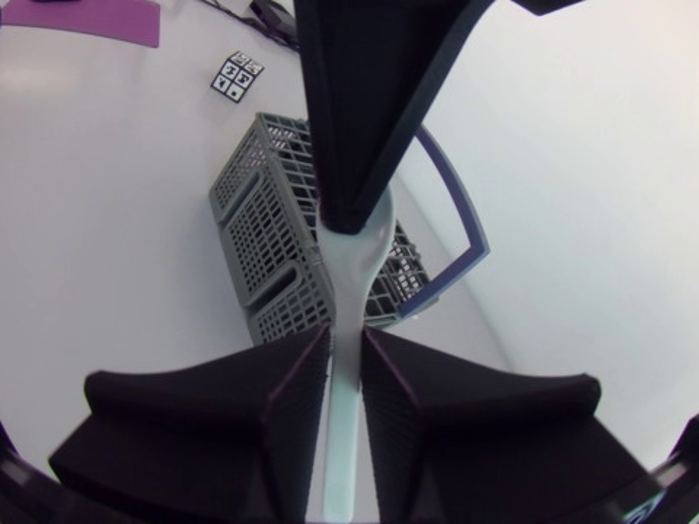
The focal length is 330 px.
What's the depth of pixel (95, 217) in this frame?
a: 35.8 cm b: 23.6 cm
b
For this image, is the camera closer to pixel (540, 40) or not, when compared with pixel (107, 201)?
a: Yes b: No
b
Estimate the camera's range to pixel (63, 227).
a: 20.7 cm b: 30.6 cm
a
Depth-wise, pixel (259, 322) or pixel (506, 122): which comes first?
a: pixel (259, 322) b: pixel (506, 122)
a
